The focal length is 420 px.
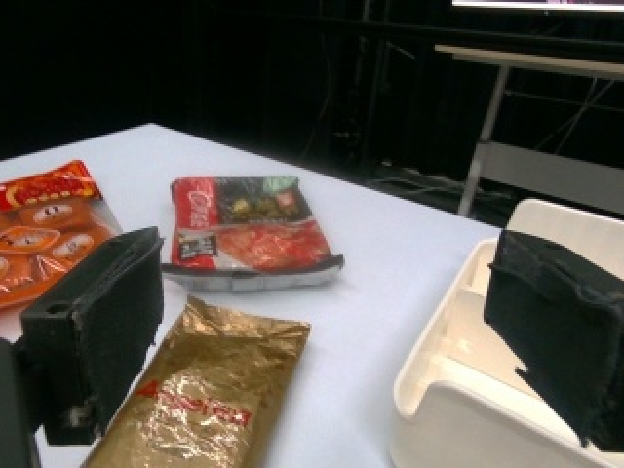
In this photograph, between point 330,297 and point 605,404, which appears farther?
point 330,297

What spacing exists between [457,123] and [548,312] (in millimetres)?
2272

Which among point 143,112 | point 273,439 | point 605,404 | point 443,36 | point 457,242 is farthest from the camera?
point 143,112

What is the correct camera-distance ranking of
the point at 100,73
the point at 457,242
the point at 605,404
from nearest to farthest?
the point at 605,404 → the point at 457,242 → the point at 100,73

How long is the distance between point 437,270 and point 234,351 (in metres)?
0.230

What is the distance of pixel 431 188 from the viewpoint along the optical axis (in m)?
2.214

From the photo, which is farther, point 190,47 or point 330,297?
point 190,47

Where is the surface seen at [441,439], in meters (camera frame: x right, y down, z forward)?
(0.057, 0.092, 0.192)

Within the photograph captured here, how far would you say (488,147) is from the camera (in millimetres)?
1668

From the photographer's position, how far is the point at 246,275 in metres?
0.331

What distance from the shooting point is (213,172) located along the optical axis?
57.9cm

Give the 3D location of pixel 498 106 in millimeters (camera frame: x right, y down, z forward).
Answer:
(674, -465, 1587)

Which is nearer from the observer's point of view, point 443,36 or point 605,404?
point 605,404

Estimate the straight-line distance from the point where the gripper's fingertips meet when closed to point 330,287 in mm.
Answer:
267

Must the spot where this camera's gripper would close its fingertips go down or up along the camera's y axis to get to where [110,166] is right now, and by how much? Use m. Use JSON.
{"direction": "up", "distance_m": 0.101}

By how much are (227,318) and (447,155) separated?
2.150 metres

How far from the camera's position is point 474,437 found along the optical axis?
0.180 metres

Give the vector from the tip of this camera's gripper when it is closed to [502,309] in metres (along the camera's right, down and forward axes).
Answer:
(0.038, 0.007, -0.024)

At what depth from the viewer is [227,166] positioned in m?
0.603

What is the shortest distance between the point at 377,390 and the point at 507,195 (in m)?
2.072

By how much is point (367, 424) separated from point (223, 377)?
0.092m

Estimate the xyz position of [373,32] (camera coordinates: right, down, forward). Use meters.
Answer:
(0.165, -0.548, 1.160)

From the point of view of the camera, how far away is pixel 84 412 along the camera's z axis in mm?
67

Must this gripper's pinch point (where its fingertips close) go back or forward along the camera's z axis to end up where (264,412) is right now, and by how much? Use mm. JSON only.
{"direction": "forward", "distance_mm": 122}

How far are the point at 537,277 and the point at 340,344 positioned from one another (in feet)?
0.824

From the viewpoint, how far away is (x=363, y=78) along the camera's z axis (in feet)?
7.179

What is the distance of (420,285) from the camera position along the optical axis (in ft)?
1.284
